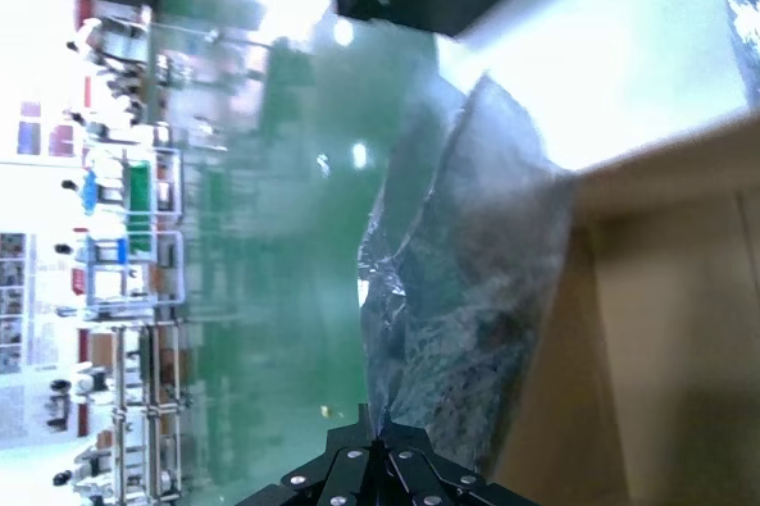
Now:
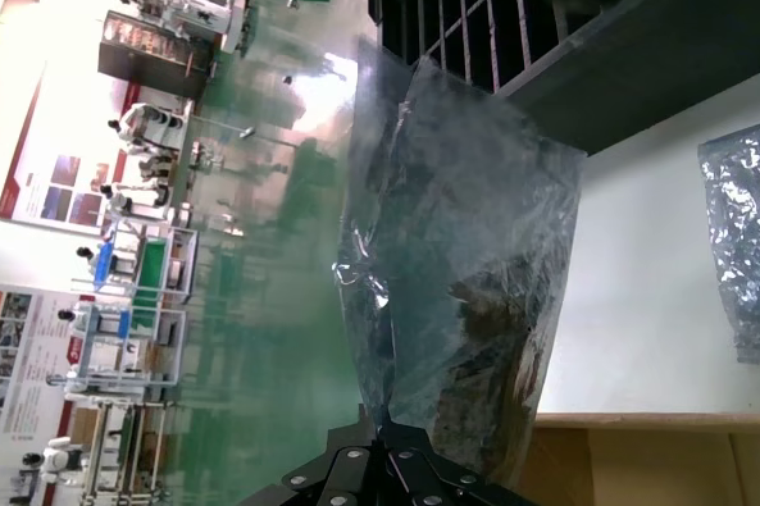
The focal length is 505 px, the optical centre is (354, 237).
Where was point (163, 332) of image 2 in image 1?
[162, 254]
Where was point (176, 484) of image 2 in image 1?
[199, 392]
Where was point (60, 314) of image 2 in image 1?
[57, 249]
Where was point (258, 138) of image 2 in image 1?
[226, 43]
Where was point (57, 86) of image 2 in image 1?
[0, 9]
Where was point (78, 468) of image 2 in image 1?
[105, 388]
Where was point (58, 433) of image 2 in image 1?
[79, 359]
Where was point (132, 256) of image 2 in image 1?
[118, 183]
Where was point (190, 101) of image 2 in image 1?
[147, 8]
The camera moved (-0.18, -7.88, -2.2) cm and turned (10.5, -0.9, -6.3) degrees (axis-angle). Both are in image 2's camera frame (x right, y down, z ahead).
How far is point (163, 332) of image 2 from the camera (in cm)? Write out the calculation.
Same point in image 1: (162, 254)
Lens distortion: small
Without the rotation = (162, 254) rotated by (-10.5, 0.9, 6.3) degrees = (162, 326)
Shift in y = 326 - 332 = -6 px, too small to triangulate
Estimated depth ≈ 629.3 cm
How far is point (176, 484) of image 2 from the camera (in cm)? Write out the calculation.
Same point in image 1: (199, 392)
Lens distortion: small
Without the rotation = (199, 392) rotated by (-10.5, 0.9, 6.3) degrees = (174, 480)
Shift in y = 480 - 484 = -4 px, too small to triangulate
Estimated depth ≈ 534.4 cm
